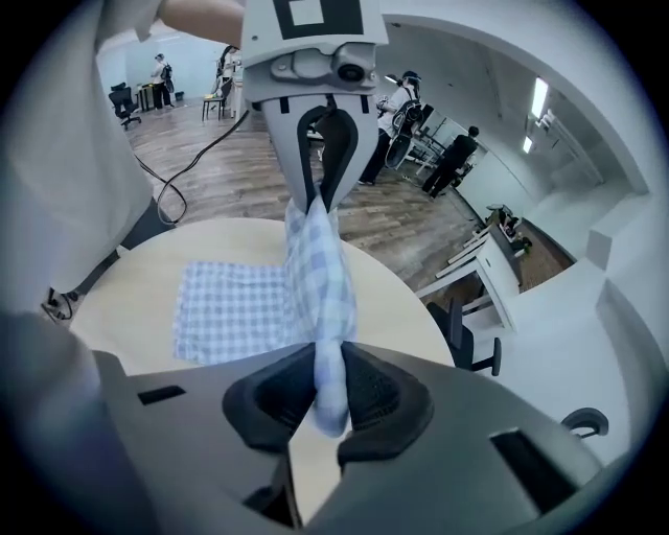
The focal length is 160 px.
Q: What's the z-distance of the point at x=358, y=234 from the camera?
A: 157 cm.
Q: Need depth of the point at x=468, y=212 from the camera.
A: 378 cm.
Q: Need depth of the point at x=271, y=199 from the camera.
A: 140 cm.
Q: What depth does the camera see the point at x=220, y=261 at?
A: 28 cm.
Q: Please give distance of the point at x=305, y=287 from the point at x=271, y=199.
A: 153 cm.
